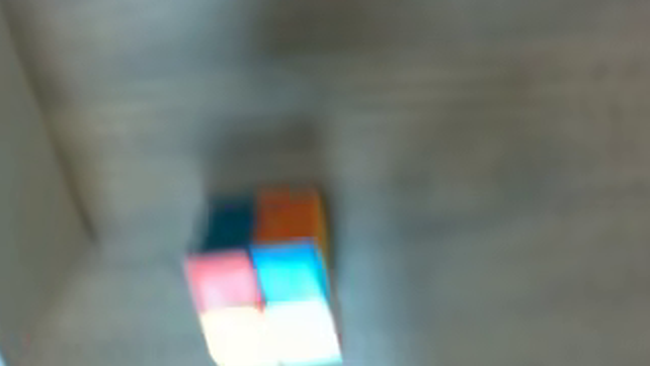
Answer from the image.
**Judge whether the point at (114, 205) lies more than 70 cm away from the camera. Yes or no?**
No

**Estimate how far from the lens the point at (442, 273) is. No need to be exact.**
~30 cm

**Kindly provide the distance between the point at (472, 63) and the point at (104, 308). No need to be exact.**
~20 cm

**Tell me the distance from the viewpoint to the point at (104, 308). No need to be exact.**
~30 cm

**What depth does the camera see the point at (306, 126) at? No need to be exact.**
~27 cm

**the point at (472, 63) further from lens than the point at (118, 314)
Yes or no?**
No

